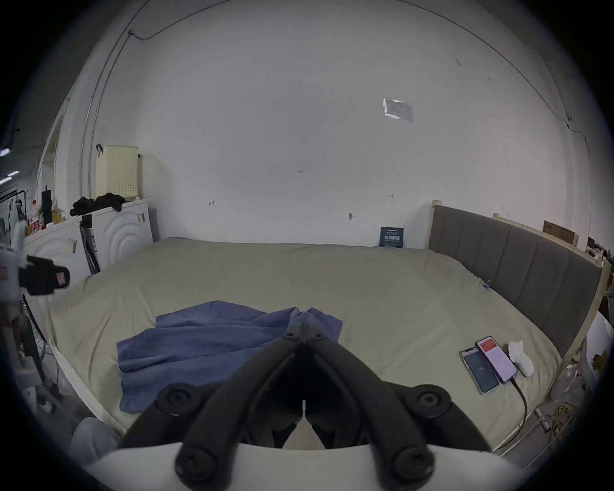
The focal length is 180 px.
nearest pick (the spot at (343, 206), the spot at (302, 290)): spot at (302, 290)
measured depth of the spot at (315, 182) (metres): 1.096
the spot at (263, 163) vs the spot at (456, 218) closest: spot at (456, 218)
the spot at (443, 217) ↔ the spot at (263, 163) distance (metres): 1.185
